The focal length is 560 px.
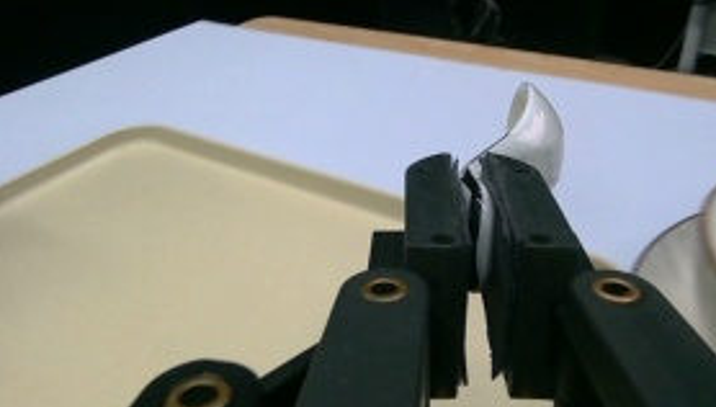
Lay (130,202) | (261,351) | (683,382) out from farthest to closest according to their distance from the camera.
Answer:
(130,202)
(261,351)
(683,382)

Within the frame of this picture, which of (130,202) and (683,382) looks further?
(130,202)

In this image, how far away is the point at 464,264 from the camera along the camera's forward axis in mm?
79

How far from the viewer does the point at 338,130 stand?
417 millimetres

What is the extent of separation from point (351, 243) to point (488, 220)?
8.43 inches

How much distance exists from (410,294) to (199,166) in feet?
1.115

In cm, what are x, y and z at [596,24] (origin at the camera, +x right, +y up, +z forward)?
(67.5, 50.7, 150.2)

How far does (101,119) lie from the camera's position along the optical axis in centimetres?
47.5

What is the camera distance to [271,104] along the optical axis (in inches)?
18.32

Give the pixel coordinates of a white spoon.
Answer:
[529, 135]

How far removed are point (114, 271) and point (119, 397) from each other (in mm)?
86

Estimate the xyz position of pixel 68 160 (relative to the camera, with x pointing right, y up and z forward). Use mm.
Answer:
(-196, 30, 404)

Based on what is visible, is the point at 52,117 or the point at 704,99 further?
the point at 52,117

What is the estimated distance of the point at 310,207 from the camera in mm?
335

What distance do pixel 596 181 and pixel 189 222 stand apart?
24.3 cm

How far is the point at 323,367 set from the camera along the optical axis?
2.34 inches

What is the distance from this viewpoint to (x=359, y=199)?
0.327m

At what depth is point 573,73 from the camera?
0.501 m
